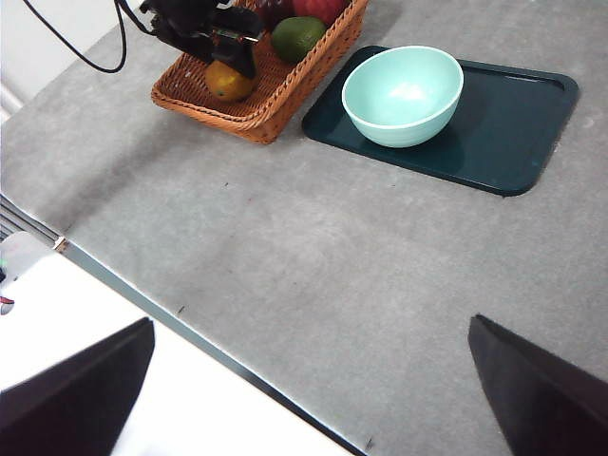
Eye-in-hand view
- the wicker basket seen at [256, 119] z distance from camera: 465 mm.
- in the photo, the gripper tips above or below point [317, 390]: Above.
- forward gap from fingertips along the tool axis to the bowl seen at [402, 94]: 400 mm.
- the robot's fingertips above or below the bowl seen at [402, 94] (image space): Below.
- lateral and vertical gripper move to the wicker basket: Left 59 mm, up 13 mm.
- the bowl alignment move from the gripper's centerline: Right 102 mm, up 36 mm.
